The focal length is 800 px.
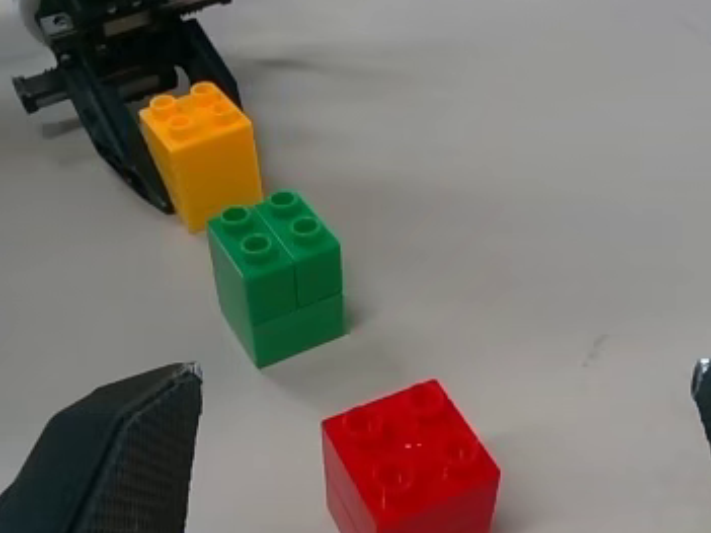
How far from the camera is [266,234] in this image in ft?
0.756

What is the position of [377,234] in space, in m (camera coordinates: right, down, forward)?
(0.008, -0.011, 0.282)

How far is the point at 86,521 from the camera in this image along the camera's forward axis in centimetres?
6.5

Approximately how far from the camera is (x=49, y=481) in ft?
0.225

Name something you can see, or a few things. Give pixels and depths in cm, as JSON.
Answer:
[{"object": "red cube", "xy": [412, 485], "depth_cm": 16.4}]

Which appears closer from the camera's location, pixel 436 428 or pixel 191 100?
pixel 436 428

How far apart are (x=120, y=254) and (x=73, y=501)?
0.221 m

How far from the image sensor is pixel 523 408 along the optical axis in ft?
0.726

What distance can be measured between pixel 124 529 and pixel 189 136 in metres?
0.208

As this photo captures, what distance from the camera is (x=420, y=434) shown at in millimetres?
176

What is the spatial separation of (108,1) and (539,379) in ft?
0.687

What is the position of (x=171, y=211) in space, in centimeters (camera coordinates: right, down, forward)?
(-6.6, -2.0, 29.3)

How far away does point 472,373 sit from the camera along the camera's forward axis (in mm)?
232

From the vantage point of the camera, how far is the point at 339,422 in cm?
17.9

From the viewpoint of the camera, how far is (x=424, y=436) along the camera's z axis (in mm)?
175

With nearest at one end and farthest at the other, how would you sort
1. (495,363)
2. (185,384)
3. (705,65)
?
(185,384), (495,363), (705,65)

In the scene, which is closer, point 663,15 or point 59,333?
point 59,333

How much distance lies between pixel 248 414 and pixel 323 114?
160mm
